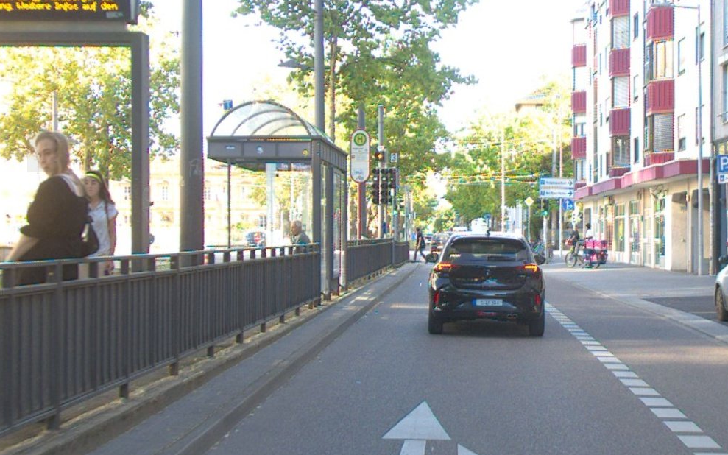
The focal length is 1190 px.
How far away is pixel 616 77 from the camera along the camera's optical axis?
57.0m

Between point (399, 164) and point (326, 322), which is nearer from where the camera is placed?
point (326, 322)

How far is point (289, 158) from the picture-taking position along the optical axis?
20965 mm

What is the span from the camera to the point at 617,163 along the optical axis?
56.9 metres

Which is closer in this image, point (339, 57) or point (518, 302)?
point (518, 302)

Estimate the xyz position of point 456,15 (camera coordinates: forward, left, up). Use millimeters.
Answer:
(27977, -2186, 4760)

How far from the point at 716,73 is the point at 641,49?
1513 centimetres

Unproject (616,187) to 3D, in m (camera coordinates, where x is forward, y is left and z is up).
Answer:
(57.71, -12.43, 1.88)

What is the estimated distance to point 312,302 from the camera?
18.5 meters

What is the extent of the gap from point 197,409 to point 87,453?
5.85ft

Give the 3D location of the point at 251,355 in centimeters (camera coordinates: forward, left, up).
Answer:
(1239, 114, -125)

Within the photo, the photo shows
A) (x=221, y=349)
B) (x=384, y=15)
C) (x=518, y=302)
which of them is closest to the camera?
(x=221, y=349)

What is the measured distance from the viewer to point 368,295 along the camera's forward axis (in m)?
22.5

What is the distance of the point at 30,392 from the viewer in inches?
264

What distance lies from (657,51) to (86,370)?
4153 cm

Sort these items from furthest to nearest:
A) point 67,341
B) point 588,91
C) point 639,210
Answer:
point 588,91, point 639,210, point 67,341

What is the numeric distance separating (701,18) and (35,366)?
37.3 meters

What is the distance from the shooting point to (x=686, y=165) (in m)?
39.7

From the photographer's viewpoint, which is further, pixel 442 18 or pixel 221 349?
pixel 442 18

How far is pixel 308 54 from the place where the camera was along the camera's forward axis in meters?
28.5

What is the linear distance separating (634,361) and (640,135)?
41739mm

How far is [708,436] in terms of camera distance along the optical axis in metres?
8.69

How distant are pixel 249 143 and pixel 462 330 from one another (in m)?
4.88
